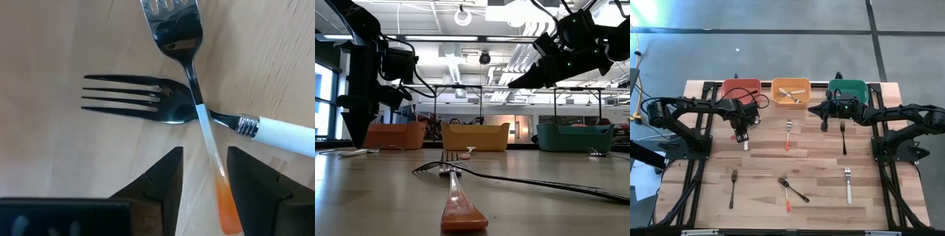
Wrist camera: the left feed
Whether the white-handled fork at pixel (306, 138) is to the gripper's right. Format: JSON
Answer:
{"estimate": true}
